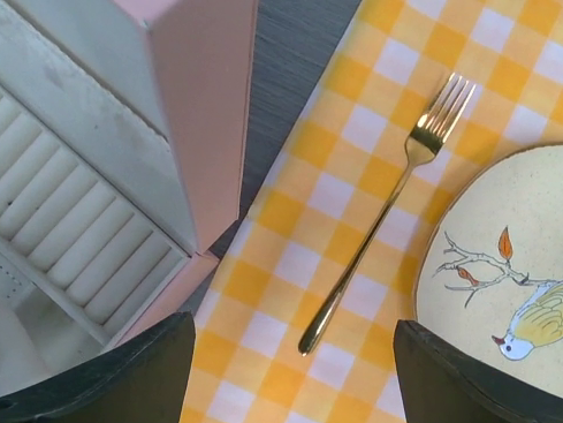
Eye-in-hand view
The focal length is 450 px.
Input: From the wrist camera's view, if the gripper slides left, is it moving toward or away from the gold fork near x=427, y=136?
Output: Away from.
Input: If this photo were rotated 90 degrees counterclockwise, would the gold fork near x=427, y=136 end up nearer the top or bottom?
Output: Top.
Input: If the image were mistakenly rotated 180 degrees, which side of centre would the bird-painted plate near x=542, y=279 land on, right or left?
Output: Left.
